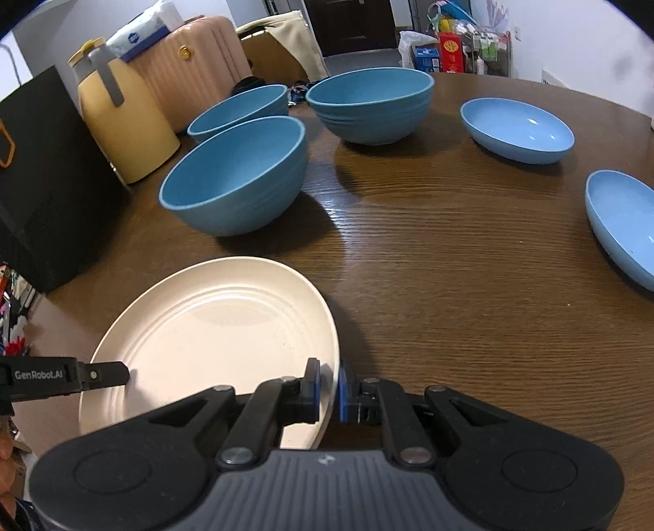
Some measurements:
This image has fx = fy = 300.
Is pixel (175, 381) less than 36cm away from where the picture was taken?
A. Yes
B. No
A. Yes
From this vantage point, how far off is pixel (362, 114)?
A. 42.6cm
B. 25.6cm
B. 25.6cm
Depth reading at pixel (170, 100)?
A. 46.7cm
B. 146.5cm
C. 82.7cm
A. 46.7cm
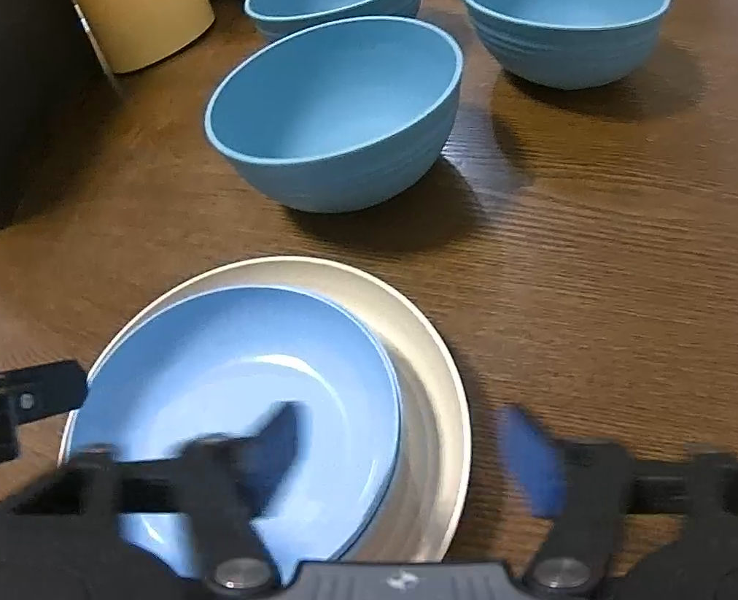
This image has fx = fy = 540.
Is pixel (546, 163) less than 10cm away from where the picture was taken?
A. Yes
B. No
B. No
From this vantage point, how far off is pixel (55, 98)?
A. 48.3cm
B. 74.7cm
A. 48.3cm
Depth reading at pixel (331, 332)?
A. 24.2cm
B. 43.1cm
A. 24.2cm
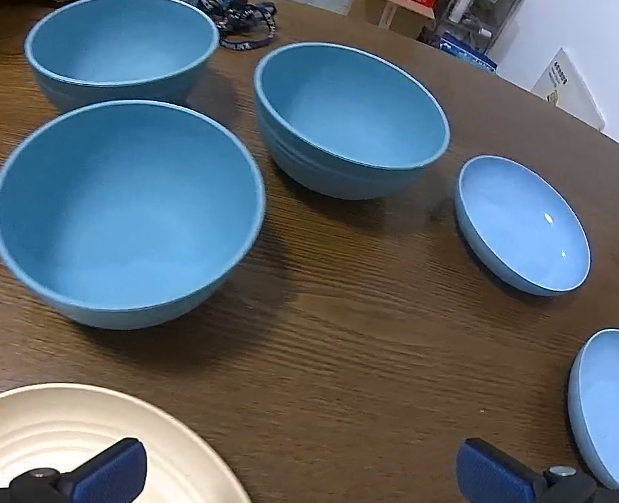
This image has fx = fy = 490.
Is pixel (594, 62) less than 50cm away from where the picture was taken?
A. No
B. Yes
A. No
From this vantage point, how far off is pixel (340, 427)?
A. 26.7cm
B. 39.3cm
A. 26.7cm
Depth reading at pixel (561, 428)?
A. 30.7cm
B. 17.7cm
A. 30.7cm
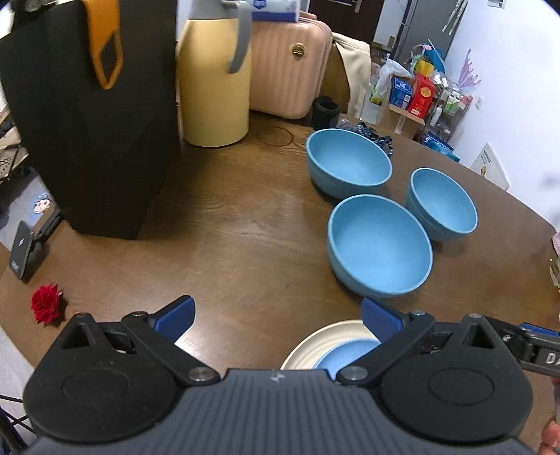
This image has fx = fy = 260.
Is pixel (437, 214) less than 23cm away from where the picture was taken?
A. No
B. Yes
A. No
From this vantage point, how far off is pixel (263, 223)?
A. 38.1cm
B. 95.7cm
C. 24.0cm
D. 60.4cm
A. 38.1cm
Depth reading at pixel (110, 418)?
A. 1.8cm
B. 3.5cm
B. 3.5cm
